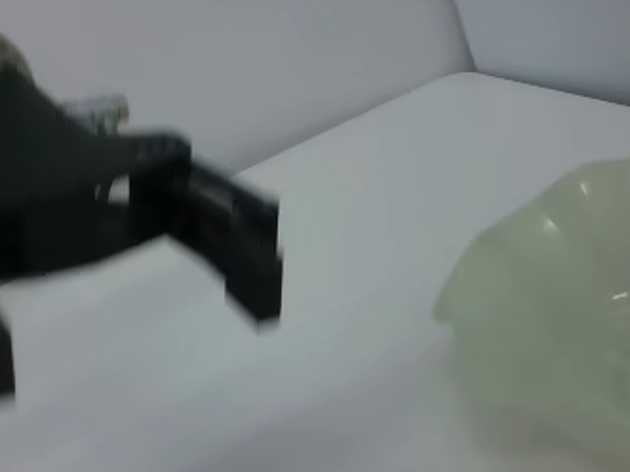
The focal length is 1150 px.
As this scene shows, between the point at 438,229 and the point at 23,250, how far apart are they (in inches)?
15.46

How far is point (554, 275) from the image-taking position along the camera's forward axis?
522mm

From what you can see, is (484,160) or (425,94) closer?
(484,160)

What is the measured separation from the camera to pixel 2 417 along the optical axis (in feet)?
2.126

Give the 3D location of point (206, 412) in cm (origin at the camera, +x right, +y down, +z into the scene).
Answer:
(-5.5, 8.9, 57.9)

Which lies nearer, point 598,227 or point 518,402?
point 518,402

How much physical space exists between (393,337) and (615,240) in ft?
0.402

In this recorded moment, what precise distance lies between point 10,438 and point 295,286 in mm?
182

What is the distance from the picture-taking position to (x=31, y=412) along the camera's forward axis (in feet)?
2.113

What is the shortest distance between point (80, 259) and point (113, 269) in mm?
469

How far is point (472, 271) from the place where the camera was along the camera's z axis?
50.5cm

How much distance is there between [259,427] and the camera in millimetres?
550

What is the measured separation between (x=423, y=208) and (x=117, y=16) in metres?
0.283

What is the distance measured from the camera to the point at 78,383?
658mm

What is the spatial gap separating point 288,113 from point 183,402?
36.7 centimetres

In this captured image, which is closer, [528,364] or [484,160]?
[528,364]

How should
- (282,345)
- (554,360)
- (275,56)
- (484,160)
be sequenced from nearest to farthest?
(554,360) < (282,345) < (484,160) < (275,56)

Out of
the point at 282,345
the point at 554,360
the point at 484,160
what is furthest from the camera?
the point at 484,160

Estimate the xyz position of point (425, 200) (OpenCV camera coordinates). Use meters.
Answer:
(0.070, -0.022, 0.731)

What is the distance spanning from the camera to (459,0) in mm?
912

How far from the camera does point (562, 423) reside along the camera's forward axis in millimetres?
431

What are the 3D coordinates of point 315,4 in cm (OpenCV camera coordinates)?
(0.0, -17.8, 89.1)

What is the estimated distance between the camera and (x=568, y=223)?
532mm
